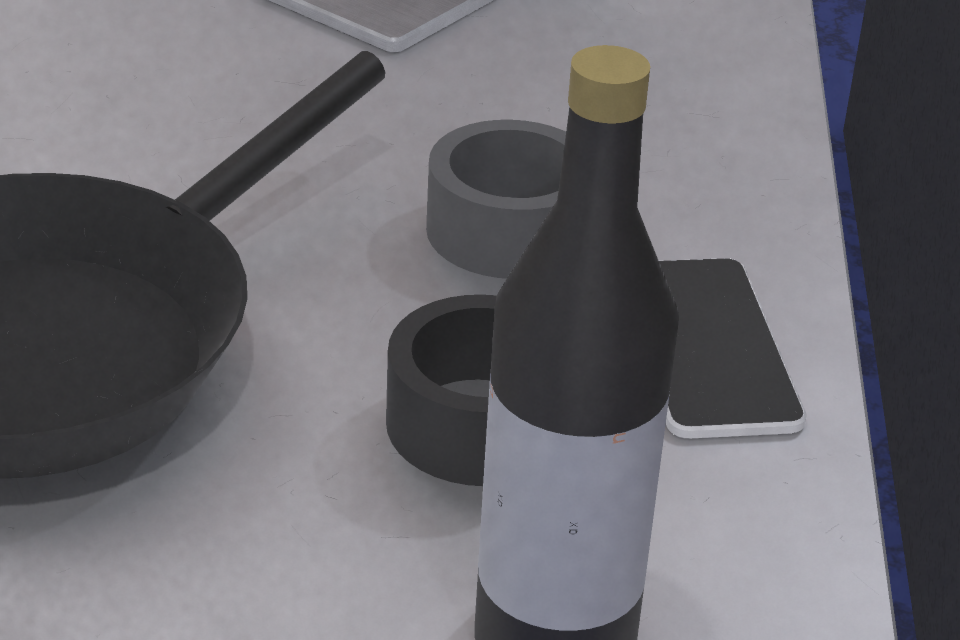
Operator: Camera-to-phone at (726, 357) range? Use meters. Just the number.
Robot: 1.108
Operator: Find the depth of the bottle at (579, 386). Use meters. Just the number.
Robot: 0.807
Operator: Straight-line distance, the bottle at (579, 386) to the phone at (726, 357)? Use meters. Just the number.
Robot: 0.315
